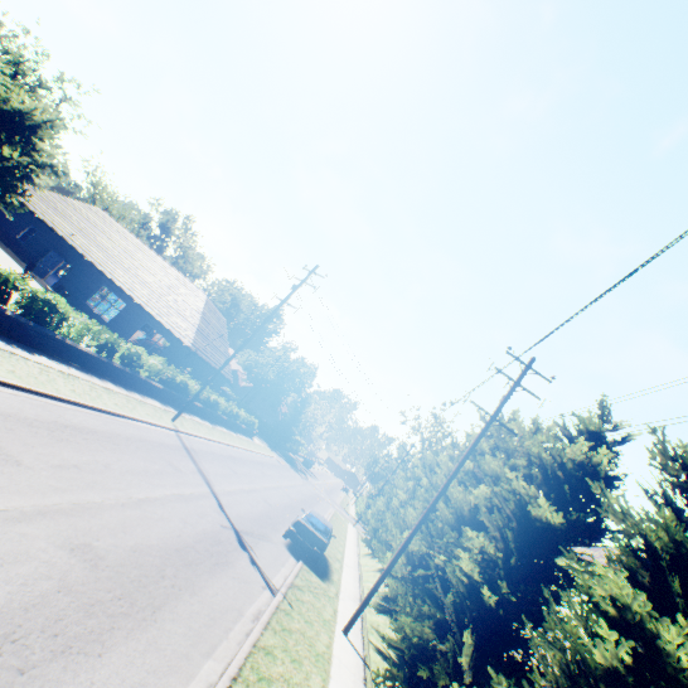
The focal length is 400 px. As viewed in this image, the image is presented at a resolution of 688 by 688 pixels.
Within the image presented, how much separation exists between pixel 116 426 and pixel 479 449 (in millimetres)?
17800

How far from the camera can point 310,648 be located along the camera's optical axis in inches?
413

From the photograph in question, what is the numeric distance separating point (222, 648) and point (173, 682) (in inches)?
72.5

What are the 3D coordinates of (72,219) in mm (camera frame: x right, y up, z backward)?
(-23964, 10981, -35278)

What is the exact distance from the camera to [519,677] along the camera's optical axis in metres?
10.1

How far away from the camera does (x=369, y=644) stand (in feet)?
48.2

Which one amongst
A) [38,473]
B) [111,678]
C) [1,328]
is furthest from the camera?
[1,328]

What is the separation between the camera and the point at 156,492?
12053 mm

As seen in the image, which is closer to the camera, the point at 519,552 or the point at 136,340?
the point at 519,552

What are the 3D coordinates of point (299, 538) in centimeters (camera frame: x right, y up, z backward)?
(-196, -846, -1779)

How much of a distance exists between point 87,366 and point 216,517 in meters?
9.26

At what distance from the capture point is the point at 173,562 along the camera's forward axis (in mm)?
9255

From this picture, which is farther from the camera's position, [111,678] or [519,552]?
[519,552]

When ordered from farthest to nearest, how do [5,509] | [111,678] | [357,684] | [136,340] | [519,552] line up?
[136,340] > [519,552] > [357,684] > [5,509] > [111,678]

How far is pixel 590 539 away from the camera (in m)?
11.5

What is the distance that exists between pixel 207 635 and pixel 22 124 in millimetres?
14636

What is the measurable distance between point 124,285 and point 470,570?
30.7m

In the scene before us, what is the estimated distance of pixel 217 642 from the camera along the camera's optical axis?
796 cm

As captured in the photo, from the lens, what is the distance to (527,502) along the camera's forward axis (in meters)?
11.6

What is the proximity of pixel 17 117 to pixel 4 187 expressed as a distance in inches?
82.8

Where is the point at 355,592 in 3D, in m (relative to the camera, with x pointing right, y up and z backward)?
(0.56, -11.72, -19.34)

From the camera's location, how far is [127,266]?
1327 inches

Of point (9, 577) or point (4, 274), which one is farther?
point (4, 274)
